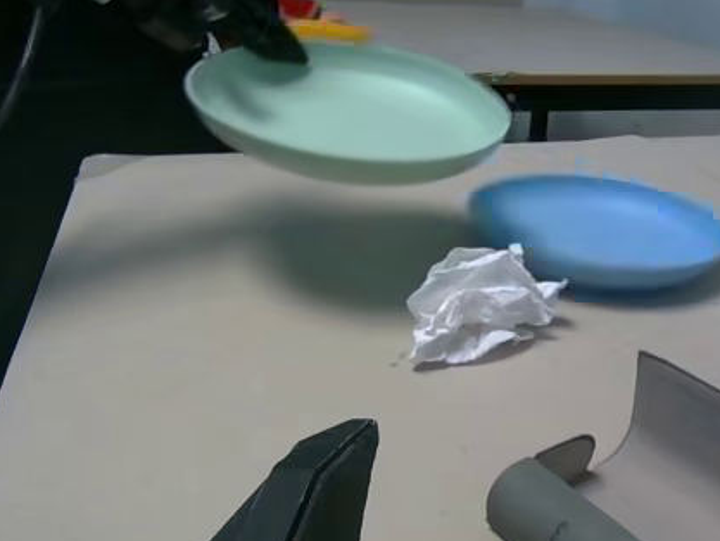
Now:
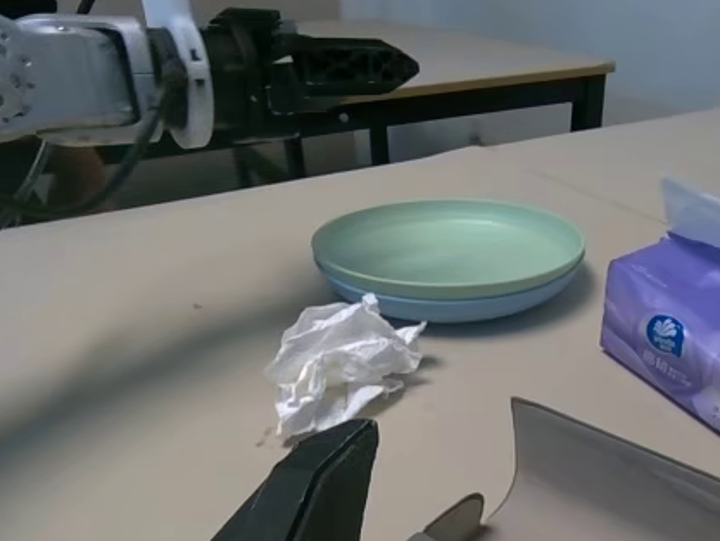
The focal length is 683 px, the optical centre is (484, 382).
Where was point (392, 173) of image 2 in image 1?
[549, 149]
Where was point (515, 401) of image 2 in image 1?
[642, 355]
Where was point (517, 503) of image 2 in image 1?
[626, 458]
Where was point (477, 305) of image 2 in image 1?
[616, 274]
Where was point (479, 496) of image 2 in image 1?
[590, 439]
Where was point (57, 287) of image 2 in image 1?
[236, 207]
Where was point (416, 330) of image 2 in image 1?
[556, 287]
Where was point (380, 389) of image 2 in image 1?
[511, 335]
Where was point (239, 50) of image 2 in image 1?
moved
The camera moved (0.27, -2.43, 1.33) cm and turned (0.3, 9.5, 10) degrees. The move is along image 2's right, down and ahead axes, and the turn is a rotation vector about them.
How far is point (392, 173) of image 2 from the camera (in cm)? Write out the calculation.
In image 1: (549, 149)
Lens distortion: small
Without the rotation = (549, 149) rotated by (-0.3, -9.5, -10) degrees = (395, 154)
Shift in y = 154 - 173 = -19 px
Pixels from centre = 154 - 382 = -228 px
Depth = (focal length × move down - pixels from centre × move ahead) / shift = (683 × (-2.43) - (-228) × 1.33) / (-19) = (-1659.69 - (-303.24)) / (-19) = -1356.45 / (-19) = 71.4 cm
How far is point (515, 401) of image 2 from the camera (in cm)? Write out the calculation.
In image 1: (642, 355)
Lens distortion: small
Without the rotation = (642, 355) rotated by (-0.3, -9.5, -10) degrees = (520, 342)
Shift in y = 342 - 401 = -59 px
Pixels from centre = 342 - 382 = -40 px
Depth = (focal length × move down - pixels from centre × move ahead) / shift = (683 × (-2.43) - (-40) × 1.33) / (-59) = (-1659.69 - (-53.2)) / (-59) = -1606.49 / (-59) = 27.2 cm
